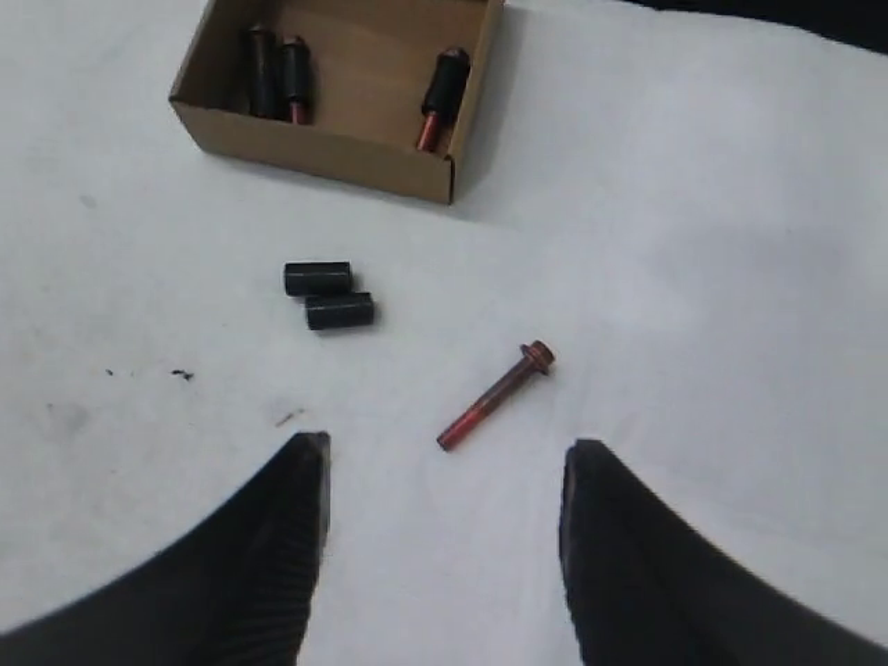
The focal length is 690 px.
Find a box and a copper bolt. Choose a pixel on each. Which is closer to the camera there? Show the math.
Box: pixel (375, 47), depth ≈ 42.8 cm
Copper bolt: pixel (537, 360), depth ≈ 35.4 cm
Comparison: 35.4 < 42.8
Closer: copper bolt
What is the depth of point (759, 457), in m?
0.346
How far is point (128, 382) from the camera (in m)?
0.361
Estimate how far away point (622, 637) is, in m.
0.086
